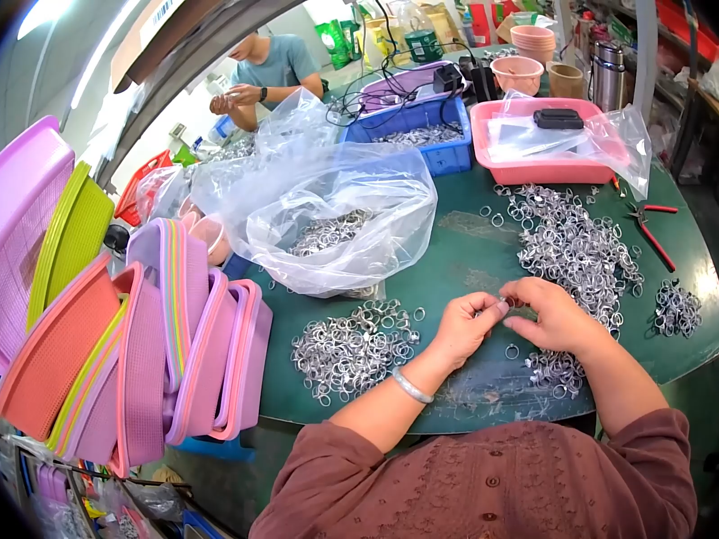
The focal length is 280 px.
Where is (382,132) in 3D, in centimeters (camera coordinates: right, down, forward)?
(5.6, -34.2, 62.9)

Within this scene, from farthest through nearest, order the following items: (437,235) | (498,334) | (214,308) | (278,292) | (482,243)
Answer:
(278,292) → (437,235) → (482,243) → (214,308) → (498,334)

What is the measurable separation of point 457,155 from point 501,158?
0.088m

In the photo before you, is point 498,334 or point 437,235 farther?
point 437,235

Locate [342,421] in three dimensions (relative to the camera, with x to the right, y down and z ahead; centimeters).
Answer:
(-2.3, 19.2, 31.1)

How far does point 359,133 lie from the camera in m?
0.650

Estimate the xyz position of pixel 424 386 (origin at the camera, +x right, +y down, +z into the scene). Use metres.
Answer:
(0.077, 0.141, 0.305)

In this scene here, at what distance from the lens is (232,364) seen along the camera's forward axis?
401 mm

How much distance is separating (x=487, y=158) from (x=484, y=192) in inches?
2.69

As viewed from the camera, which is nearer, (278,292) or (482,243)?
(482,243)

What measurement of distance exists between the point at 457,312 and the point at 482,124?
1.333 ft

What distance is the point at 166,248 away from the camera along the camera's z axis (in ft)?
1.034

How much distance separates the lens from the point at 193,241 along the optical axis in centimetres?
37.4

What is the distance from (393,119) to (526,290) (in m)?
0.520

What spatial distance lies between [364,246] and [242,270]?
44.2 cm

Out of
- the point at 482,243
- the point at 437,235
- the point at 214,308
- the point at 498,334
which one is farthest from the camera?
the point at 437,235

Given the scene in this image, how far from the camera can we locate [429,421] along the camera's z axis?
13.03 inches

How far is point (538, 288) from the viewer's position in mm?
256

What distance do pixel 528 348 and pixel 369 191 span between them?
0.336 meters

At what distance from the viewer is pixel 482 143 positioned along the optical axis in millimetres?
442

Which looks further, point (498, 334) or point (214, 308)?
point (214, 308)

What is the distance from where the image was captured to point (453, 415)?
0.322m

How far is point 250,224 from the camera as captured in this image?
41.9 centimetres
